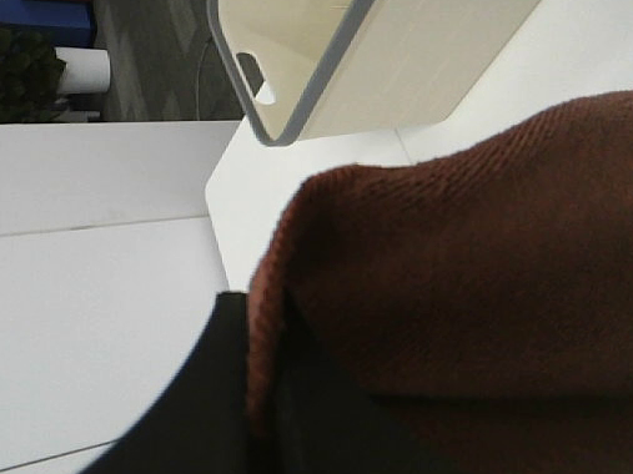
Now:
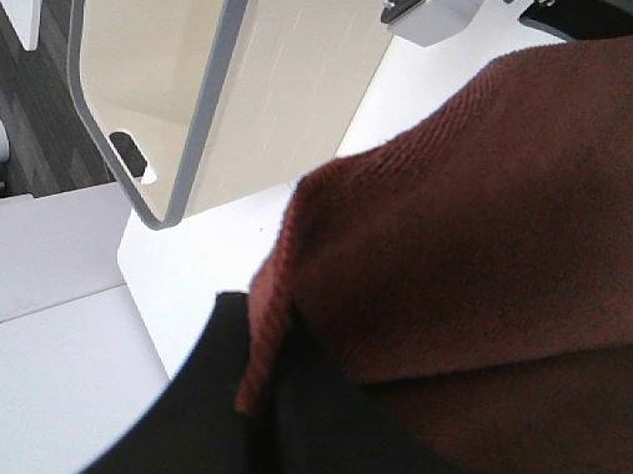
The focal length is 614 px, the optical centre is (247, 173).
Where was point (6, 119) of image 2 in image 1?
[113, 52]
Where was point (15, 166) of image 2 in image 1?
[113, 98]
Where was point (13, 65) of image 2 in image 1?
[128, 0]
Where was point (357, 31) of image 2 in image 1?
out of view
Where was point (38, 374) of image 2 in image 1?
[117, 279]
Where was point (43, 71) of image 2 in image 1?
[155, 10]
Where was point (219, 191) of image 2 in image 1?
[337, 120]
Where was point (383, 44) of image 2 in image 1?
out of view
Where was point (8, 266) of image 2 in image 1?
[105, 176]
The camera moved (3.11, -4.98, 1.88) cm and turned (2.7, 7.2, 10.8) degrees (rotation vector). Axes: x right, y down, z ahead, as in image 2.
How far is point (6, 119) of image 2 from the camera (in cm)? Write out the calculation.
In image 1: (113, 52)
Lens distortion: small
Without the rotation = (113, 52) rotated by (-2.7, -7.2, -10.8) degrees = (13, 113)
Parallax in x = 13 - 6 = 7 px, too small to triangulate
Depth ~ 497.7 cm
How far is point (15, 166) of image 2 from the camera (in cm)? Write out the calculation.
In image 1: (113, 98)
Lens distortion: small
Without the rotation = (113, 98) rotated by (-2.7, -7.2, -10.8) degrees = (21, 160)
Parallax in x = 21 - 15 = 6 px, too small to triangulate
Depth ~ 504.6 cm
